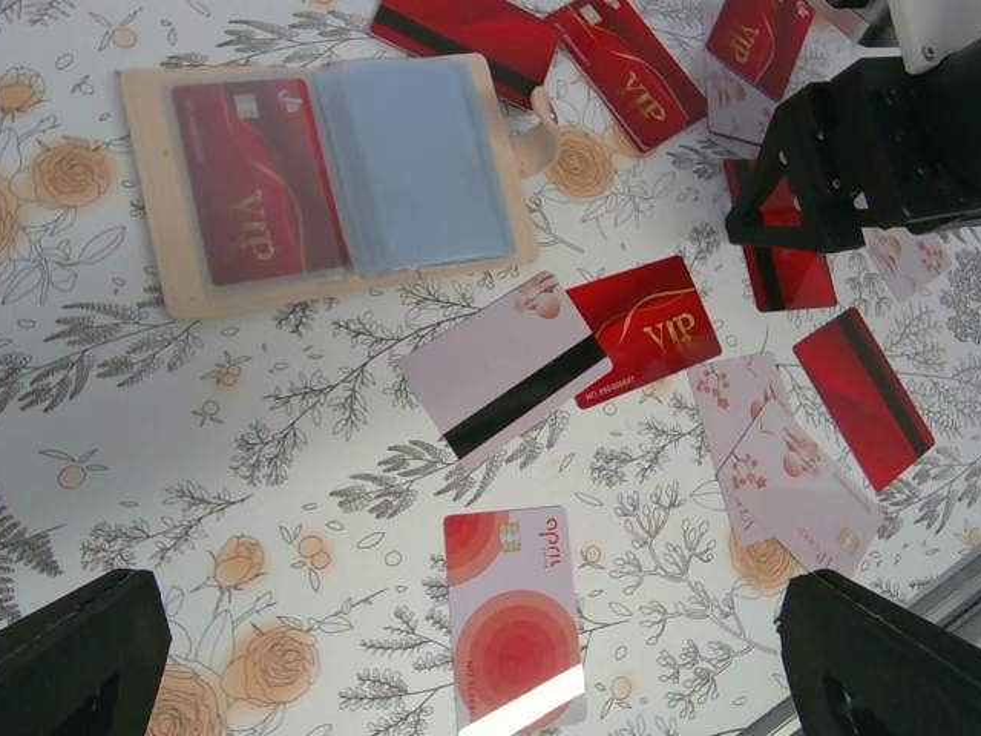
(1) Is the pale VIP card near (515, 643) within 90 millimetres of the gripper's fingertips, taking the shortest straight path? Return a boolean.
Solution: False
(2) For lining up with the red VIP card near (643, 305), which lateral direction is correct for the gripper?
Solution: Right.
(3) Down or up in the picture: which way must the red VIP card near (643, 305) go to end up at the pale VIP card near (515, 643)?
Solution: Down.
